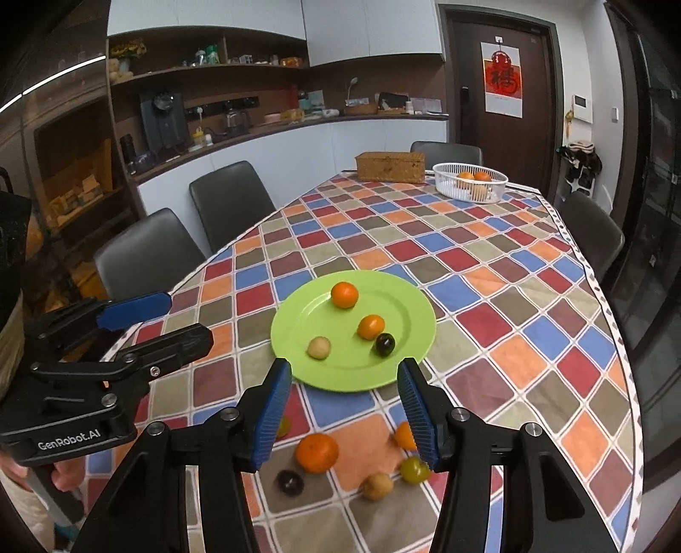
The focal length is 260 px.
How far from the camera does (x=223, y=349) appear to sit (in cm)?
35.0

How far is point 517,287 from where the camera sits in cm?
38.3

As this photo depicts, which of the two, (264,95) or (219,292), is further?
(264,95)

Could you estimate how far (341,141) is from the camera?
1816mm

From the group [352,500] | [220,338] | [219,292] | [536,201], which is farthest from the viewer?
[536,201]

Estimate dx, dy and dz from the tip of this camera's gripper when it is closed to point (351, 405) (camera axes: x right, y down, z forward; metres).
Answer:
(0.006, 0.086, 0.139)

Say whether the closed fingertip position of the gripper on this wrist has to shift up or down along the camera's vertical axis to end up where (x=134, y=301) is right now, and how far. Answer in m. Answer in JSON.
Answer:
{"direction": "up", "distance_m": 0.031}

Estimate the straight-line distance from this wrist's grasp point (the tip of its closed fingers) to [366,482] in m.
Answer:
0.142

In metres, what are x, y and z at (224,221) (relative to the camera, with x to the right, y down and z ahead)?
(-0.514, -0.308, 1.019)

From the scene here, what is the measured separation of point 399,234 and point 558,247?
40.2 centimetres

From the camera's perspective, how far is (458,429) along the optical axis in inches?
2.84

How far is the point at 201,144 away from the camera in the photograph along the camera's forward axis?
3.827 feet

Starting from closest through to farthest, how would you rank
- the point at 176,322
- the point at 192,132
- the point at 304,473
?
the point at 304,473
the point at 176,322
the point at 192,132

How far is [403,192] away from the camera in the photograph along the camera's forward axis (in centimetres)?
78.7

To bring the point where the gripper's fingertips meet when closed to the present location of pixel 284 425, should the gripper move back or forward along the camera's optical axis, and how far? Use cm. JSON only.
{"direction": "forward", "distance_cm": 11.0}

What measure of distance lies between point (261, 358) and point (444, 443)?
0.301 meters

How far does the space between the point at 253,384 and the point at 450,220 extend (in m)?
0.568

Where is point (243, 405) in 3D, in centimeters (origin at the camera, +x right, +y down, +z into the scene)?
(-3.8, 4.2, 8.7)

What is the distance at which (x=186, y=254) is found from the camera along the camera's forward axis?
0.807 metres

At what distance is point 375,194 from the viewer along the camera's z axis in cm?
79.4

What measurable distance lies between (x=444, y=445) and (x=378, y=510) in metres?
0.182

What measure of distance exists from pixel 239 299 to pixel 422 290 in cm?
31.1

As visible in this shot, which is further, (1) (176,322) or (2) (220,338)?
(1) (176,322)

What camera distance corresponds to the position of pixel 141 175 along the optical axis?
69.9cm

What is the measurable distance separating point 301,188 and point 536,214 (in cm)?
139.8

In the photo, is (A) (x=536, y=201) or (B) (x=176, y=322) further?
(A) (x=536, y=201)

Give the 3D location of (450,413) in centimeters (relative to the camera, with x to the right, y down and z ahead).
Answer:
(3.7, 4.2, 7.9)
